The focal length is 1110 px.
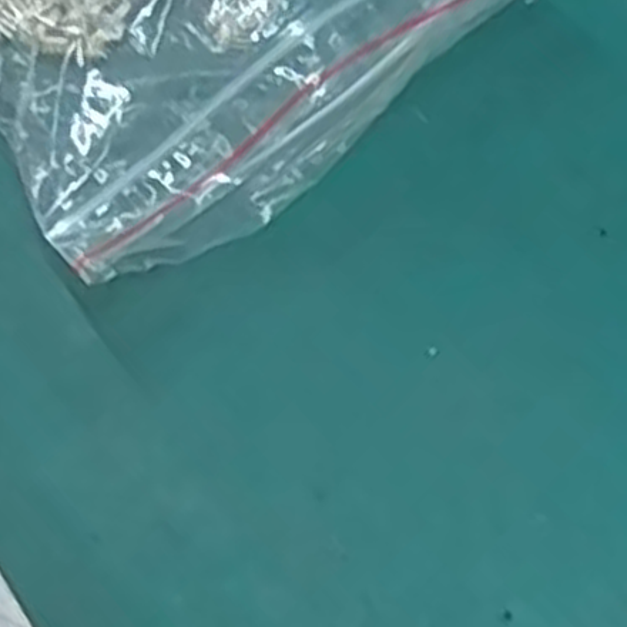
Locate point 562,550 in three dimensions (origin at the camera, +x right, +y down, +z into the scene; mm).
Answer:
(58, 55, 267)

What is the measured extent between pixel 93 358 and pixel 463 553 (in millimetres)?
105

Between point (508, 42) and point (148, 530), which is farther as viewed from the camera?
point (508, 42)

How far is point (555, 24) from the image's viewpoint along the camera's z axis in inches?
12.96

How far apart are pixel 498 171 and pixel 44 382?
5.28 inches

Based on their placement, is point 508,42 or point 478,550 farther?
point 508,42

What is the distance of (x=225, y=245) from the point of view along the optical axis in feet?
0.964

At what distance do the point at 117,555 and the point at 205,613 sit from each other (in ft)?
0.081

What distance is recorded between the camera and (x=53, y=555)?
0.861 ft

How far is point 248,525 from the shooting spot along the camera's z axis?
0.272 m

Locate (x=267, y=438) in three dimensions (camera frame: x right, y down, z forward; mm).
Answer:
(-12, 31, 279)

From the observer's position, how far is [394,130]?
11.95 inches

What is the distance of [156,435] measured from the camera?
0.279m

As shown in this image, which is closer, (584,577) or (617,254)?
(584,577)

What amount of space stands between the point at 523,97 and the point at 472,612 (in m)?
0.143

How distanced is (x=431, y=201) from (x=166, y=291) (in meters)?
0.075

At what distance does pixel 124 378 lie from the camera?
0.937ft

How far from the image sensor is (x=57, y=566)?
261mm

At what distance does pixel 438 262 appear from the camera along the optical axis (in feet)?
0.965

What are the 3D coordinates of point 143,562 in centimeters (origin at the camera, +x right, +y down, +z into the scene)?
(-4.0, 5.8, 26.5)

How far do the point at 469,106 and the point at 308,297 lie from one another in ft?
0.243
